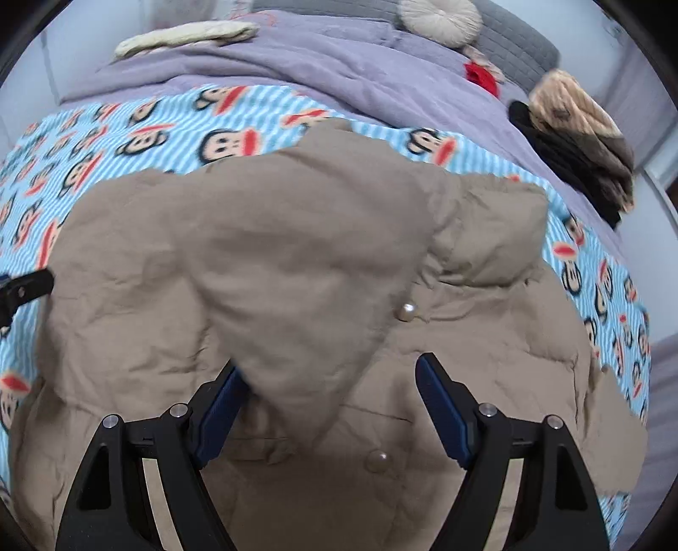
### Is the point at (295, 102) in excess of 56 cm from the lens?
No.

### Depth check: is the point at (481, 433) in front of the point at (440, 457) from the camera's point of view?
Yes.

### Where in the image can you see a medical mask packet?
I can't find the medical mask packet in this picture.

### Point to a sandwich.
I can't see the sandwich here.

